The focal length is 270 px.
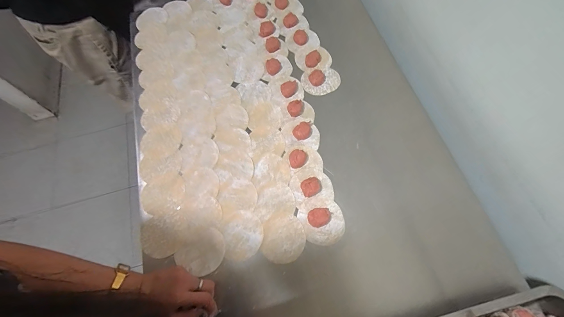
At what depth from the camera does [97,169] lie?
1.57 meters

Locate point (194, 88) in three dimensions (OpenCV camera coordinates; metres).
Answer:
(-0.200, -0.161, 0.614)

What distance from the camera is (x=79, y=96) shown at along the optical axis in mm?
1598

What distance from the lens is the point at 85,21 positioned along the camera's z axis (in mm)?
751

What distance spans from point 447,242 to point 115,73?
1.04 meters

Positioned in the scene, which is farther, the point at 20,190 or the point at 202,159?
the point at 20,190

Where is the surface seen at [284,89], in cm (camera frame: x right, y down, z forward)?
(0.7, -15.3, 59.4)

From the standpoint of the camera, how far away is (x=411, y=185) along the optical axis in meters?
0.50

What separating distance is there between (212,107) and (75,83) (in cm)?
150.8

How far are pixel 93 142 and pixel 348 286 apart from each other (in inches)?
66.64

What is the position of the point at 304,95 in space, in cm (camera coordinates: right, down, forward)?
(5.0, -14.0, 59.9)

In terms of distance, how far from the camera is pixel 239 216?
0.49 m

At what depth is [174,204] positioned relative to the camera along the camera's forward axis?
1.668ft

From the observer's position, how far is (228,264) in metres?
0.46

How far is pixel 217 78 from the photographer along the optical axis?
2.050 ft

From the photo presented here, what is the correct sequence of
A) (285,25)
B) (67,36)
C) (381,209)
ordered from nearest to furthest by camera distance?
1. (381,209)
2. (285,25)
3. (67,36)

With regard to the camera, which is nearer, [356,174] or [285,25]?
[356,174]

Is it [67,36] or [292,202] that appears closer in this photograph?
[292,202]

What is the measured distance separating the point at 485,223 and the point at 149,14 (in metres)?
0.91

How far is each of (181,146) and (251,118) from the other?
0.15m

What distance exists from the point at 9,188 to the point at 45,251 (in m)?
1.72

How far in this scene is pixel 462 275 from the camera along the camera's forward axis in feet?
1.46

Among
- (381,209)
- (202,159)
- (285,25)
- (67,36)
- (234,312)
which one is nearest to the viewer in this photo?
(234,312)
